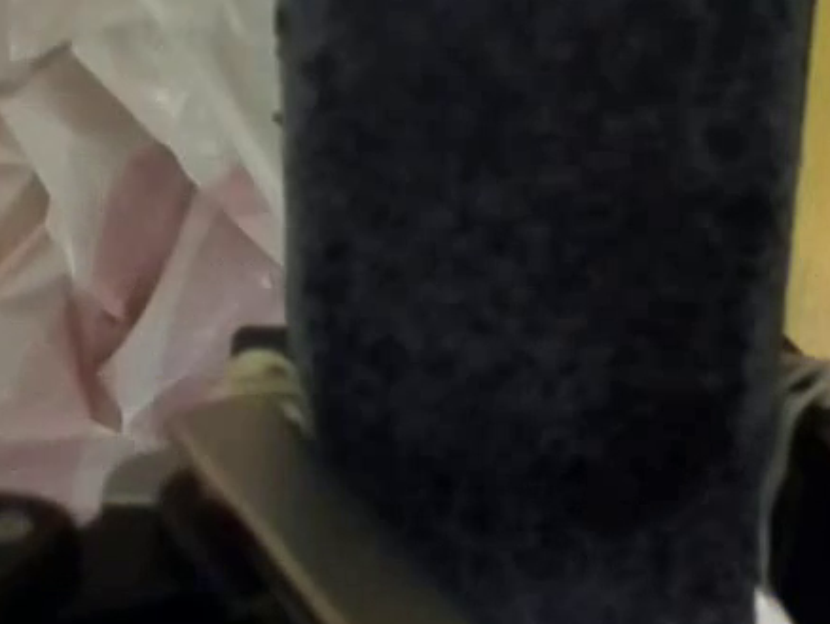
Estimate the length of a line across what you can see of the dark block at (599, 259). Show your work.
Actual span ≈ 4.9 cm
Opposite edges: (287, 263), (791, 257)
Span in the image = √((791 − 287)² + (263 − 257)²) = 504 px
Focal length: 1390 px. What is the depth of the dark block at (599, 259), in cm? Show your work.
Depth = focal length × actual span ÷ span in the image = 1390 × 4.9 ÷ 504 = 13.5 cm
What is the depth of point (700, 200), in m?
0.133
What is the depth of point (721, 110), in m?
0.130
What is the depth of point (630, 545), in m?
0.144
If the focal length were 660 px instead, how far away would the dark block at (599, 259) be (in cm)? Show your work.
Depth = focal length × actual span ÷ span in the image = 660 × 4.9 ÷ 504 = 6.4 cm
